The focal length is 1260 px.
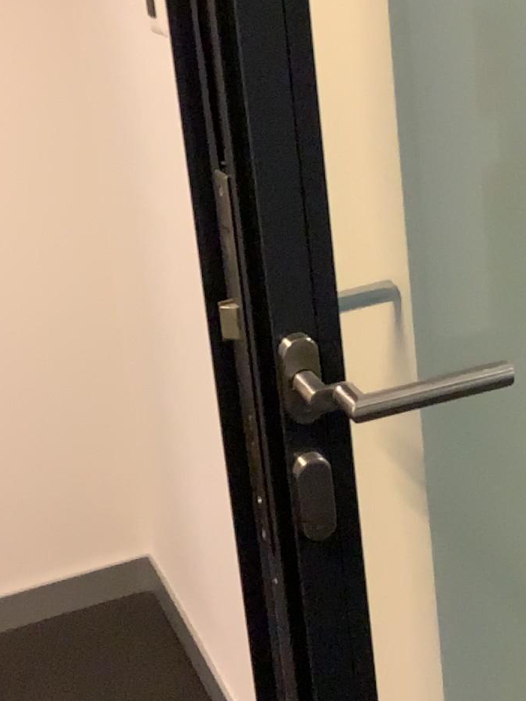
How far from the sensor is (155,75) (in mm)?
1973

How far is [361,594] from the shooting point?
1074 mm

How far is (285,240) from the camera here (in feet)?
3.08

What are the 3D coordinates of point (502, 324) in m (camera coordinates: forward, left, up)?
(1.17, -0.22, 0.03)

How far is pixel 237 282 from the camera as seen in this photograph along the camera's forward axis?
949 mm

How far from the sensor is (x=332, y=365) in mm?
967

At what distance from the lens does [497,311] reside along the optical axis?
116 cm

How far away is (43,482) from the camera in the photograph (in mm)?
2620

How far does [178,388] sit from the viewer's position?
6.71 ft

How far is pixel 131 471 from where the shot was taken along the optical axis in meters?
2.63
